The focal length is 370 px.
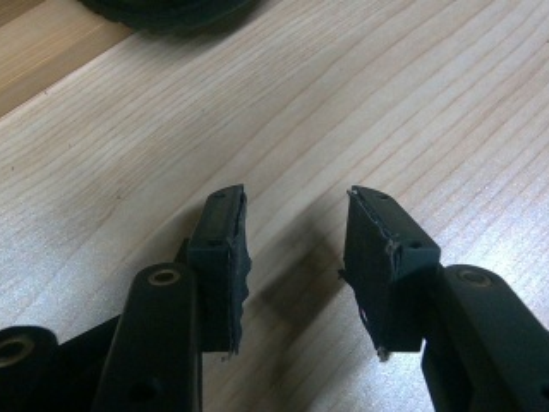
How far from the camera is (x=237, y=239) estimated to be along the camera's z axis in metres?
0.08

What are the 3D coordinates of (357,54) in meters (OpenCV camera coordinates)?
(0.029, -0.054, 0.132)

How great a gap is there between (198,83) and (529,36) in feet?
0.40

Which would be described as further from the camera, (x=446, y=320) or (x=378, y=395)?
(x=378, y=395)

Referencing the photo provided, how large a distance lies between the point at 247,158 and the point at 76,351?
75 mm

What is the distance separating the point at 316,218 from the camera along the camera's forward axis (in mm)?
117

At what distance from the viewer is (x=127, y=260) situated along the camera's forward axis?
0.365ft

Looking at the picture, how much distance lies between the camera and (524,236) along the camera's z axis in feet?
0.39

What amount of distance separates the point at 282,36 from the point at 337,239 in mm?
75

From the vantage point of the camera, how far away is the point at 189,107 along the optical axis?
124 millimetres

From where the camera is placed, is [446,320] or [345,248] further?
[345,248]

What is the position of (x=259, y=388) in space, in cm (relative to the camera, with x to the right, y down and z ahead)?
(-0.4, 5.1, 10.4)

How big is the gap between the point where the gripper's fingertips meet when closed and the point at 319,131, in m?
0.04

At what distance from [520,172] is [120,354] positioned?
12.9cm

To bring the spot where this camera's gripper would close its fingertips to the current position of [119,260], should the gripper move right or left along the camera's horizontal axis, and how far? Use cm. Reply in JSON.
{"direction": "left", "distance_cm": 5.3}

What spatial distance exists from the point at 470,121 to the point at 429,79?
0.065ft

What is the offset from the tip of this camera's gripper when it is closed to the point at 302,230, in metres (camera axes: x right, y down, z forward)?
(0.003, 0.000, 0.002)

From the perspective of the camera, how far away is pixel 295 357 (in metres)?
0.11

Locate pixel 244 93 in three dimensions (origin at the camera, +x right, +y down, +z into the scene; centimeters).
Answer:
(-1.0, -3.8, 12.7)

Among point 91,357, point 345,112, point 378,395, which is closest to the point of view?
point 91,357

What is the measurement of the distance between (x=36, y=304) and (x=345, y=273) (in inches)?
3.61

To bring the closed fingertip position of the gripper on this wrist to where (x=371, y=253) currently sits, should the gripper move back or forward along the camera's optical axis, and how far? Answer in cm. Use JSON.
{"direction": "back", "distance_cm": 3.3}

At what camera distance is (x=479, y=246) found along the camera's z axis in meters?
0.12

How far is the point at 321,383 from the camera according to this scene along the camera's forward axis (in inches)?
4.15

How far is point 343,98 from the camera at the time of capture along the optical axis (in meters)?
0.13

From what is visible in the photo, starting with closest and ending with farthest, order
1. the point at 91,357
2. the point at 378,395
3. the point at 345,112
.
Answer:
1. the point at 91,357
2. the point at 378,395
3. the point at 345,112

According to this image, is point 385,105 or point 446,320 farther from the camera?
point 385,105
